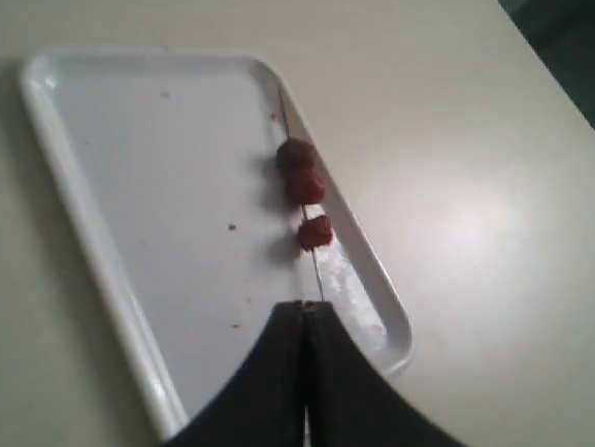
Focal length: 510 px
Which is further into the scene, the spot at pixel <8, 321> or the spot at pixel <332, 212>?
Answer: The spot at pixel <332, 212> sits farther back.
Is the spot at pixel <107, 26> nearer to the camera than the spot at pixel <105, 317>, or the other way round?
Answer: The spot at pixel <105, 317>, it seems.
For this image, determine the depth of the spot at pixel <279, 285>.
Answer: Somewhere near 33.0 centimeters.
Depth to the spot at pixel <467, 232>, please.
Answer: Approximately 46.3 centimeters.
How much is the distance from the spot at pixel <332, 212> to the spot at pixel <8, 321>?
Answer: Just about 22.0 centimeters.
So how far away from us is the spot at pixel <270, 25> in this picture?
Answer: The camera is 45.2 centimeters from the spot at pixel <270, 25>.
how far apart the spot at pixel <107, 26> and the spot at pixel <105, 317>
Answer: Around 20.9 centimeters.
